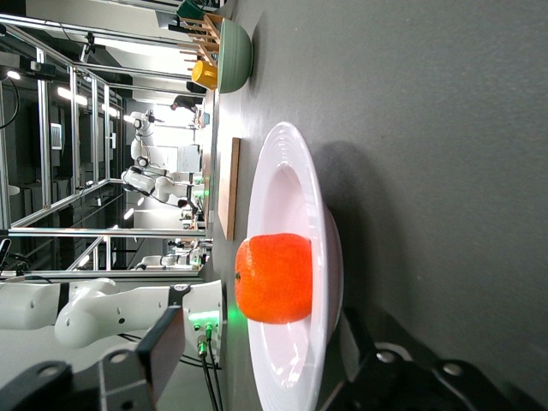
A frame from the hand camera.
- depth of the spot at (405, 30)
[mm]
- Estimated at 157 millimeters.
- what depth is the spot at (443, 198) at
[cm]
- Around 12.8 centimeters.
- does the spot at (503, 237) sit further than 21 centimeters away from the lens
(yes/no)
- No.
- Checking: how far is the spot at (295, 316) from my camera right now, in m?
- I'd estimate 0.215 meters.
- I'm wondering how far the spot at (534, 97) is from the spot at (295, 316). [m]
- About 0.170 meters apart.
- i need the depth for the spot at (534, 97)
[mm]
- Roughly 94 millimeters from the viewpoint.
